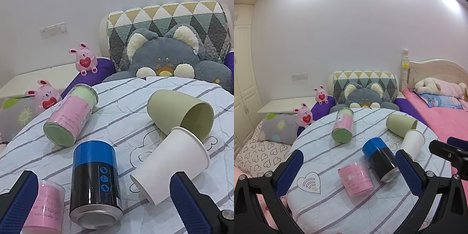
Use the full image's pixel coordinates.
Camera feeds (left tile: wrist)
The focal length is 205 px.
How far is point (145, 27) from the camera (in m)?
0.995
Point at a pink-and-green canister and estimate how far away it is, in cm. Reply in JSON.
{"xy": [71, 120], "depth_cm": 38.2}
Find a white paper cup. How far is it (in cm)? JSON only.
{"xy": [169, 169], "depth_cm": 22.8}
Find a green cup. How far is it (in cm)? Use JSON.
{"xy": [179, 111], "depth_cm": 28.0}
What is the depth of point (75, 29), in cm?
135.5
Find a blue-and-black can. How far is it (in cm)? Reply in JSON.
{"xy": [95, 186], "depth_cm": 23.5}
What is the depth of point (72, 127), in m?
0.376
